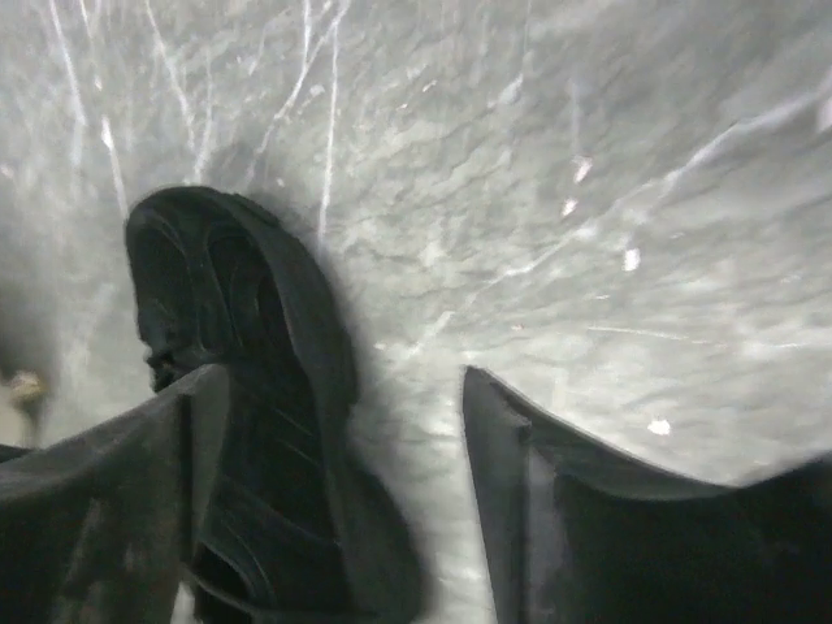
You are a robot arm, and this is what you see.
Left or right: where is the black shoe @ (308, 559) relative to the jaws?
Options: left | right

left

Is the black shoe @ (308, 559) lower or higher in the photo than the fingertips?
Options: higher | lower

lower

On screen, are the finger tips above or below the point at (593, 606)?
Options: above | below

above

